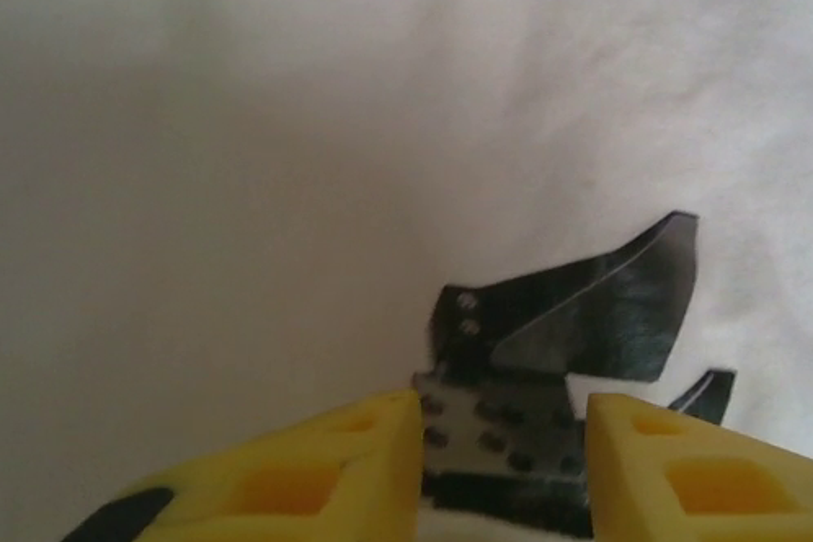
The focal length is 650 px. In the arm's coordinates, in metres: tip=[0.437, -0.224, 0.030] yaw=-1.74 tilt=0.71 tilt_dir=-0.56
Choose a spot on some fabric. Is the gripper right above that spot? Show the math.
Fabric: pixel (327, 57)
Spot straight below the gripper: (468, 406)
Error right in the image: about -0.026 m
Error up in the image: about 0.058 m
Image right, in the arm's axes = (cos(yaw), sin(yaw)) = (cos(-1.74), sin(-1.74)) = (-0.168, -0.986)
Image up, in the arm's axes = (-sin(yaw), cos(yaw)) = (0.986, -0.168)
Move = error right * image right + error up * image up = -0.026 * (-0.168, -0.986) + 0.058 * (0.986, -0.168) = (0.062, 0.016) m
Goal = tip + move = (0.437, -0.224) + (0.062, 0.016) = (0.499, -0.208) m
Length of the move = sqrt(0.062^2 + 0.016^2) = 0.064 m
Lined up (within 0.02 m)? 0.064 >= 0.02, so no
